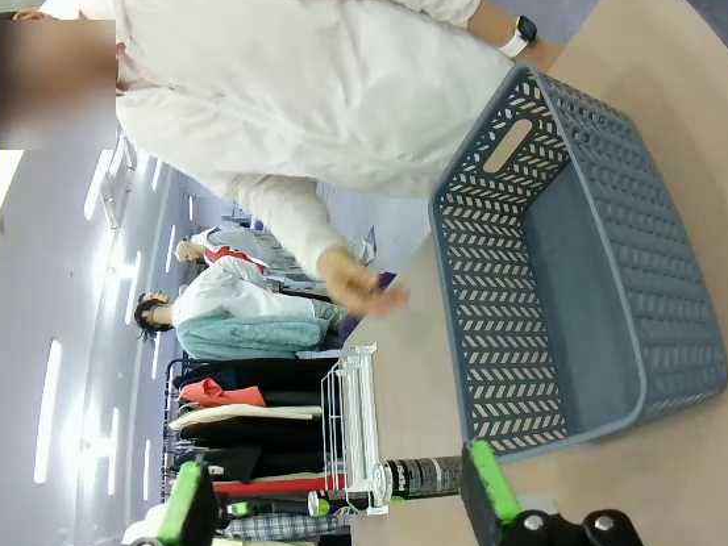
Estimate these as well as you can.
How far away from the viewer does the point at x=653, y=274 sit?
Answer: 32 cm.
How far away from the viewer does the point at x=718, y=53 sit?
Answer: 32 cm.
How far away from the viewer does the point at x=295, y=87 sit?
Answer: 61 cm.
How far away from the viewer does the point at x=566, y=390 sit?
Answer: 47 cm.
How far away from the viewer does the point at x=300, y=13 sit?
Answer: 55 cm.
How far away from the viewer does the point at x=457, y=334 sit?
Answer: 48 cm.
